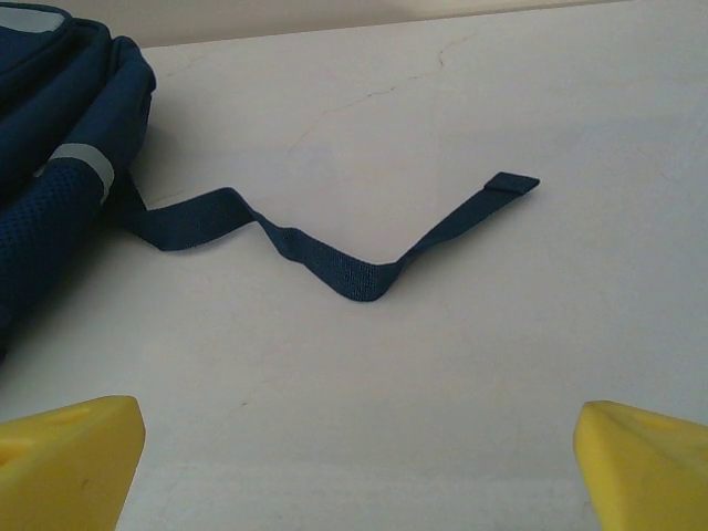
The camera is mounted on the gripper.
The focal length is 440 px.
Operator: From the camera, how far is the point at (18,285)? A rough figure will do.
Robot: About 7 inches.
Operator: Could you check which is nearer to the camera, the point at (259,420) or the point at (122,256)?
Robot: That's the point at (259,420).
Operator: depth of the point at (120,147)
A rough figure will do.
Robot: It's about 9 inches away.
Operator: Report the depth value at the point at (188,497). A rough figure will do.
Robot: Its depth is about 6 inches.
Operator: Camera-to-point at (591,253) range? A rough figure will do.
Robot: It's about 8 inches away.
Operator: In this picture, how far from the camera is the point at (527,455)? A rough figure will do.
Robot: About 6 inches.
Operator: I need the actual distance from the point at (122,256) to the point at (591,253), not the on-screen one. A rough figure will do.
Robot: It's about 10 inches.
